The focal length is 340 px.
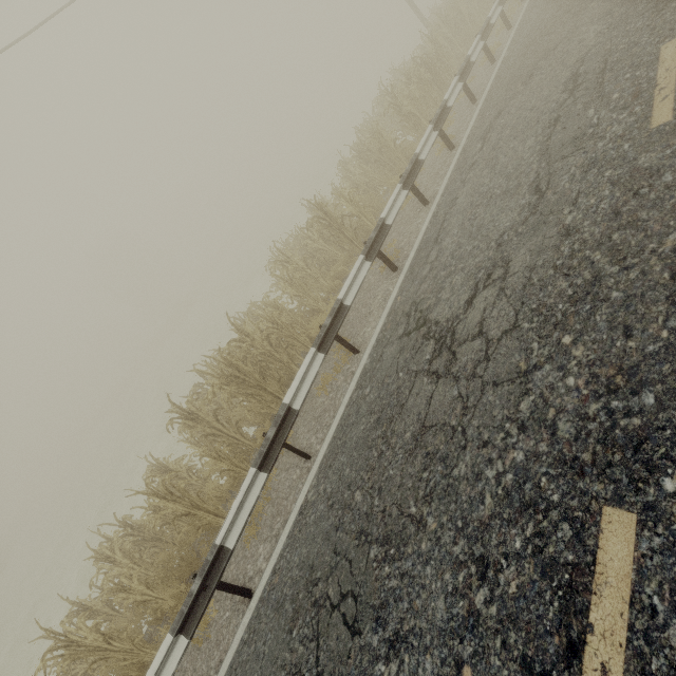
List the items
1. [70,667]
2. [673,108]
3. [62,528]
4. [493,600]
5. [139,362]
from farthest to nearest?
[139,362] > [62,528] > [70,667] > [673,108] > [493,600]

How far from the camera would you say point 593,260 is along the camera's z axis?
3.33 meters

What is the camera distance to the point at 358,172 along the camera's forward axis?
11.9 m

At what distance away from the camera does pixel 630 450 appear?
227 centimetres

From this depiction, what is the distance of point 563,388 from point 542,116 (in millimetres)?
5216

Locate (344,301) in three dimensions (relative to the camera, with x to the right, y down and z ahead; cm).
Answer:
(12, -64, 597)

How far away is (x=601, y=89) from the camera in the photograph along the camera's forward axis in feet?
15.8

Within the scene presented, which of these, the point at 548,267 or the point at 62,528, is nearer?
the point at 548,267

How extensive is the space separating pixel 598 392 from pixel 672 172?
239 cm

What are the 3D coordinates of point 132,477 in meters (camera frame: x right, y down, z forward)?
(-10.98, 7.48, 18.06)

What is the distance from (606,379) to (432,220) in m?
4.91

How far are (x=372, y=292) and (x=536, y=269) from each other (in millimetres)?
3829

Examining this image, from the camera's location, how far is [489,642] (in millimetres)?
2258

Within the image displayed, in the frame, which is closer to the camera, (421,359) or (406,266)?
(421,359)

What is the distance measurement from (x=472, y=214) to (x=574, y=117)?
71.7 inches

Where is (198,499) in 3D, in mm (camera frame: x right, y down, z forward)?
(-2365, 2722, 5711)

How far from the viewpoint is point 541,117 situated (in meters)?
5.66

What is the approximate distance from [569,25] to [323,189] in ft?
62.1

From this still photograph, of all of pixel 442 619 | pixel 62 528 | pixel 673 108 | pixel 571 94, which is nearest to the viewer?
pixel 442 619

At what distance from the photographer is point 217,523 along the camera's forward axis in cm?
569

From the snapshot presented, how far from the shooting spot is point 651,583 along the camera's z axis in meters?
1.88

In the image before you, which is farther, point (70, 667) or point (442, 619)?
point (70, 667)

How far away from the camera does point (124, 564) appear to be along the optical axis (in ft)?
21.5
